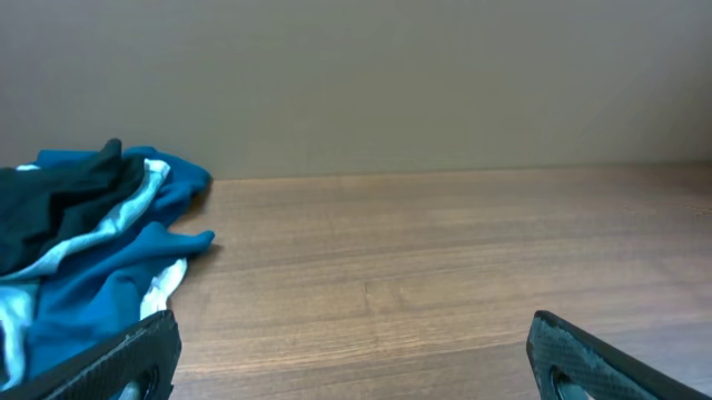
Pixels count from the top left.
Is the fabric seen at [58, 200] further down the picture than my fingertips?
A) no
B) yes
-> A
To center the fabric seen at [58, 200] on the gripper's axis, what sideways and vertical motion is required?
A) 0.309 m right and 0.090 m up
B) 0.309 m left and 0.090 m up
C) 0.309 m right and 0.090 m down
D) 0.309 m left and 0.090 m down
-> D
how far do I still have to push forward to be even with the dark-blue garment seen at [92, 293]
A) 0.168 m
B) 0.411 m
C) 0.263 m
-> A
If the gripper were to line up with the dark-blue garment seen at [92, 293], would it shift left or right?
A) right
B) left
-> B
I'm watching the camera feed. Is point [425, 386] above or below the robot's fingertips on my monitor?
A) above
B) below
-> B
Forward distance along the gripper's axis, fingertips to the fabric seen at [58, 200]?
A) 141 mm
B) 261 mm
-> B
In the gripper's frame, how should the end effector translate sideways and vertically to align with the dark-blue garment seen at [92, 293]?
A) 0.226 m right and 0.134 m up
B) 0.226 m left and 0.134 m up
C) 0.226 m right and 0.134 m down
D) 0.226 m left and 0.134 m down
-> D
